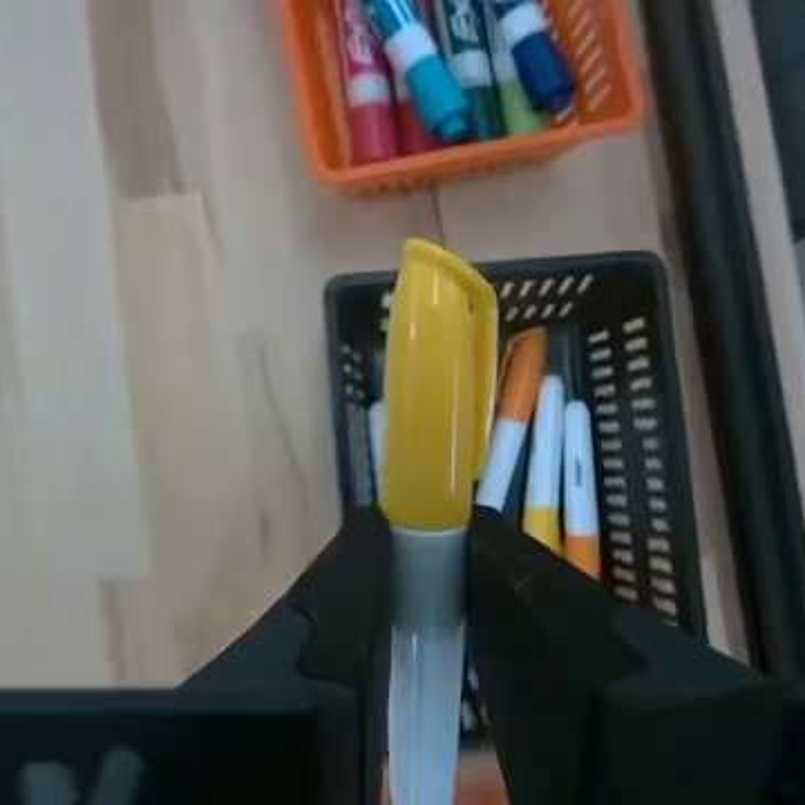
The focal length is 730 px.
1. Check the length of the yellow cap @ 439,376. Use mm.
That's around 38 mm.
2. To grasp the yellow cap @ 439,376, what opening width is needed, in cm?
Close to 1.5 cm.
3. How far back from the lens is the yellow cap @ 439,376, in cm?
9.8 cm from the camera.
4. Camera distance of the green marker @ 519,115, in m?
Its depth is about 0.275 m.
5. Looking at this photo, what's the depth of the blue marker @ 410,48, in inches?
Looks like 10.3 in.
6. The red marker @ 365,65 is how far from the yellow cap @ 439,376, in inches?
Just about 8.5 in.
